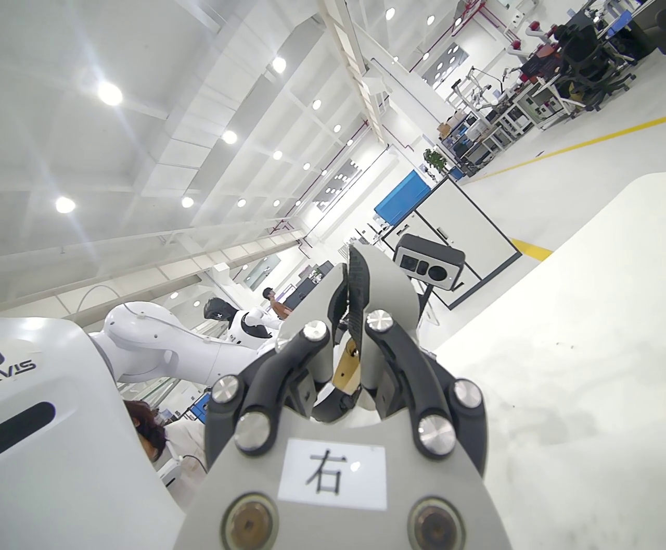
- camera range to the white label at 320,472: 5.0 cm
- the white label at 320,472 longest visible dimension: 2.2 cm
